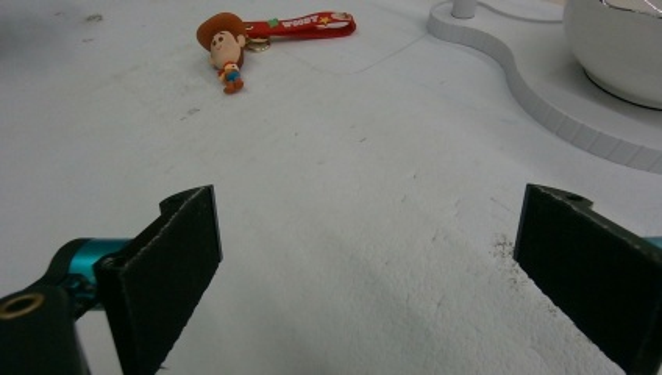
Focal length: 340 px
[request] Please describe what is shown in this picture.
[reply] The image shows a robotic gripper with two dark jaws open above a worn white surface, with a cowboy figure keychain on a red strap lying ahead and part of a rounded white object on a white base at the upper right.
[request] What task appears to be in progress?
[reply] The open gripper may be preparing to pick up an item from the surface, although it is not yet holding anything.
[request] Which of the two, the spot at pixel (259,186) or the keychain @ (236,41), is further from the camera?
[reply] the keychain @ (236,41)
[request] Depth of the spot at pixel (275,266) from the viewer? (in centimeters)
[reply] roughly 16.0 centimetres
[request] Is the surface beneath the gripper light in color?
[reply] Yes, the surface is white or light grey.
